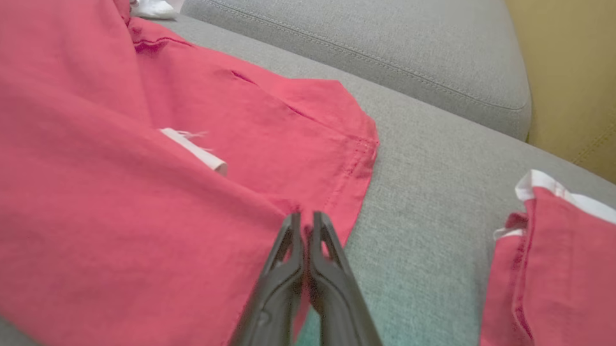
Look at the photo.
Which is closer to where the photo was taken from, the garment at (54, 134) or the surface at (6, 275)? surface at (6, 275)
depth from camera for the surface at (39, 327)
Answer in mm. 91
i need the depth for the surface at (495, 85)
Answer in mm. 430
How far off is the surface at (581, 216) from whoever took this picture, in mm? 143
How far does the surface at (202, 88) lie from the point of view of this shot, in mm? 187
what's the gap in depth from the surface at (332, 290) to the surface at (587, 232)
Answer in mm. 64
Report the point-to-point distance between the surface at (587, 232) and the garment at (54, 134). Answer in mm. 230
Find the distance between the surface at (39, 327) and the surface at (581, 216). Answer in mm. 220
